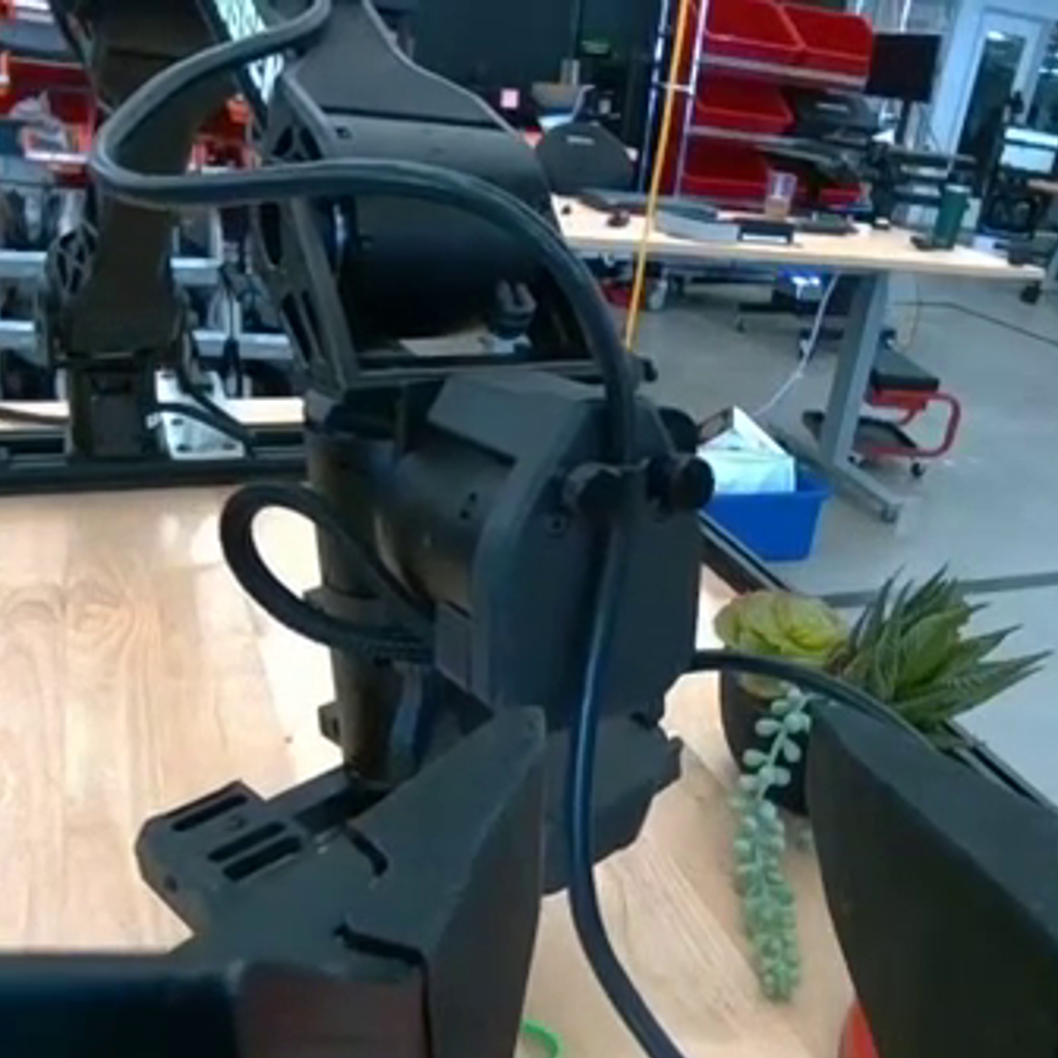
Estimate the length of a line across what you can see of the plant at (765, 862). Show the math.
Physical size ~ 11.2 cm
Edge pixels: (760, 980), (774, 703)
Apparent size = sqrt((774 - 760)**2 + (980 - 703)**2) = 277 px
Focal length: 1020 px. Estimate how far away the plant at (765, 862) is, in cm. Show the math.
Distance = focal length * physical size / apparent size = 1020 * 11.2 / 277 = 41.2 cm
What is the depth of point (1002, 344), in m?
5.068
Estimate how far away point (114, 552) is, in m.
0.601
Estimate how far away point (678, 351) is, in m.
3.985
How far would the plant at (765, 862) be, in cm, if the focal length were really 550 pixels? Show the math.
Distance = focal length * physical size / apparent size = 550 * 11.2 / 277 = 22.2 cm
